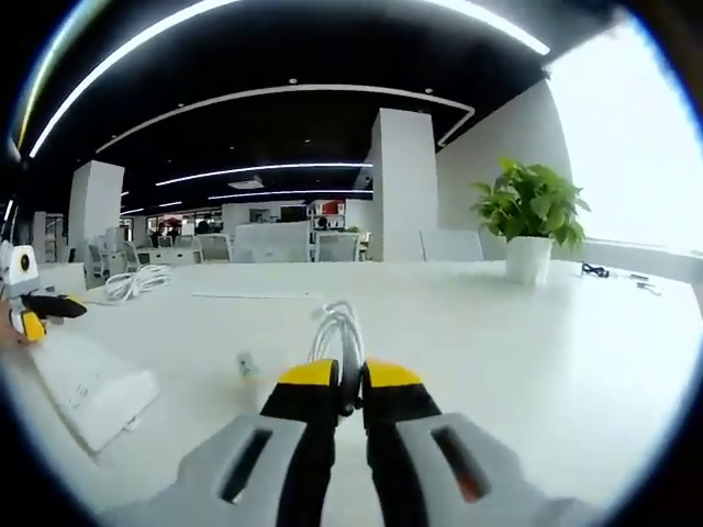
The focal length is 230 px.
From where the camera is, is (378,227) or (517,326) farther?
(378,227)

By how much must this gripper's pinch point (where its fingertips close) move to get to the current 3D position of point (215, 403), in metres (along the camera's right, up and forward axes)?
(-0.116, -0.055, 0.004)

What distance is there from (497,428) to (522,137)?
299.9 cm

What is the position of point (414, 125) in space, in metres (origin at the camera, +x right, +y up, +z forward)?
(0.948, 2.005, 2.922)

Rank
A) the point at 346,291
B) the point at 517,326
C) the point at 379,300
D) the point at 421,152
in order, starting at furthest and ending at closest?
the point at 421,152 → the point at 346,291 → the point at 379,300 → the point at 517,326

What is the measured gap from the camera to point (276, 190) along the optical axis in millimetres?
4938

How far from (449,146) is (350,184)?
244.9 centimetres

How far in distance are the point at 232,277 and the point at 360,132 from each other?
3.88 meters

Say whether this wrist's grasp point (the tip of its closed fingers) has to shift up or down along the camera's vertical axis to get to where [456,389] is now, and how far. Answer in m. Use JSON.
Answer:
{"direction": "down", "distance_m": 0.052}

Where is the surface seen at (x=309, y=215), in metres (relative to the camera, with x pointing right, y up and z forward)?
(-0.940, 1.026, 5.141)

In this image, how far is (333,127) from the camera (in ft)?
11.44

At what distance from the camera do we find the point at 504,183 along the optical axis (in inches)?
20.22

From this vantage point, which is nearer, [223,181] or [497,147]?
[497,147]

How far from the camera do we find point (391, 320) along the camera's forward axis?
0.33 metres

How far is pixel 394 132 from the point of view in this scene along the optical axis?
2.91m

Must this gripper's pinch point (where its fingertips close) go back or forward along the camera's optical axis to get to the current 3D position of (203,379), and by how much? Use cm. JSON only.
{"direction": "forward", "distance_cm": 3.1}

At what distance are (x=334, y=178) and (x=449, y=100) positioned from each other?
3240 mm

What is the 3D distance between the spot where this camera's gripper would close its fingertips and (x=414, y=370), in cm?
9.6

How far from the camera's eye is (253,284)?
0.55 metres

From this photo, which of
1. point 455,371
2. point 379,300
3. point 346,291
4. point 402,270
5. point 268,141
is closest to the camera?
point 455,371

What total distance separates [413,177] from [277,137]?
2.54 m

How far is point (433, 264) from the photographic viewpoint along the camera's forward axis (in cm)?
94.8

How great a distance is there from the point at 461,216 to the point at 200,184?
5.63 metres

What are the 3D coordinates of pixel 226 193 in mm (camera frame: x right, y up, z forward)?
(-2871, 1559, 4672)

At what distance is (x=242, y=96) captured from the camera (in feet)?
7.11

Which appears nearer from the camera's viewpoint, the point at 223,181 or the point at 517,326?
the point at 517,326

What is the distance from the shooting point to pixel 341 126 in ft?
11.39
